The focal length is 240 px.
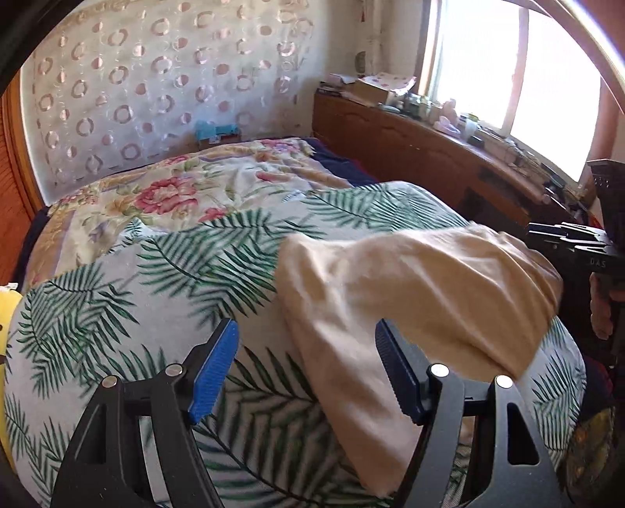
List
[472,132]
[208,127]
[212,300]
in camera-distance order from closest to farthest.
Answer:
1. [212,300]
2. [472,132]
3. [208,127]

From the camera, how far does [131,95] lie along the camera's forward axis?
1005mm

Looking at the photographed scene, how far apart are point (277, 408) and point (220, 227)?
193mm

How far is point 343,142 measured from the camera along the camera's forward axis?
5.526 ft

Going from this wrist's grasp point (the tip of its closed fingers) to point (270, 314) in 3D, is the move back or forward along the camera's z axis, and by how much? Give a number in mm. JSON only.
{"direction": "forward", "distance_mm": 53}

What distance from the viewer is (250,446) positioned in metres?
0.113

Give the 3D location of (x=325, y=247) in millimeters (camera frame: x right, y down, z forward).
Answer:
(15, -12, 186)

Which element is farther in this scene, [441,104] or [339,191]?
[441,104]

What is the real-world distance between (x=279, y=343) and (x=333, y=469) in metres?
0.098

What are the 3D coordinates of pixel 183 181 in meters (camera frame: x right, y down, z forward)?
(-0.495, -0.328, 0.842)

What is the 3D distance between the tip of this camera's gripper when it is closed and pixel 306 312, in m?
0.020

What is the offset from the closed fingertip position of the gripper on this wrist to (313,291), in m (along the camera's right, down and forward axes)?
(0.005, -0.016, 0.028)

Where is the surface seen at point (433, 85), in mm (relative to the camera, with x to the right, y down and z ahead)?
(952, -1328, 1253)

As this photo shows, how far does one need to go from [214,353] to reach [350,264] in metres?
0.116

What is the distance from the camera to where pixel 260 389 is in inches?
5.56

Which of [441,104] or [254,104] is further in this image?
[254,104]

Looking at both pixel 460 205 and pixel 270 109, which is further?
pixel 270 109

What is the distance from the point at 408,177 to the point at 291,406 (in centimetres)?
146.7

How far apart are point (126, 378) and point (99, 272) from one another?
13.0 centimetres

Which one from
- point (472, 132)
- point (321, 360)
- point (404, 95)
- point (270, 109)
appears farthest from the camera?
point (270, 109)

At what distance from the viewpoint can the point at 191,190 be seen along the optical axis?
80.2 cm

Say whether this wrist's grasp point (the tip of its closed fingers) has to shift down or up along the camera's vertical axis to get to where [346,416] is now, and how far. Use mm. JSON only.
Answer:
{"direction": "down", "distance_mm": 51}

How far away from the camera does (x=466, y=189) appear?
101.3 cm

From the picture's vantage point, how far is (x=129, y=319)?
16.0 centimetres

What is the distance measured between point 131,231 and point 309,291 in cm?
54.1

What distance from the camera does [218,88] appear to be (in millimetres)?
1341

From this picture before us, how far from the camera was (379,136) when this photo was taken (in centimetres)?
137.8
